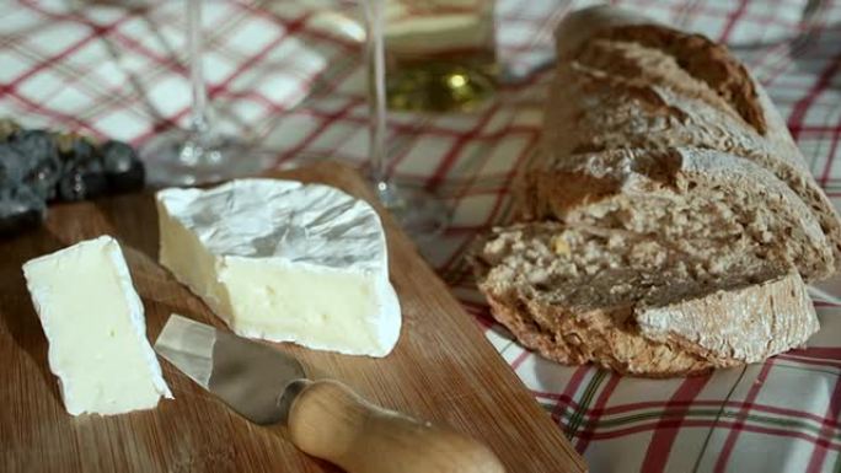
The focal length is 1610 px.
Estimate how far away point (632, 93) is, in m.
0.584
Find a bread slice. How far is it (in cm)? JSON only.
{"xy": [638, 301], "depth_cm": 51.7}
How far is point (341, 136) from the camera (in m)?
0.718
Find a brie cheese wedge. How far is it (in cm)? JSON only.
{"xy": [285, 263], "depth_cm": 51.3}
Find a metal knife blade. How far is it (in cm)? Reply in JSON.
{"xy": [231, 367], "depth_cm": 51.0}
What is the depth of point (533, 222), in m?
0.578
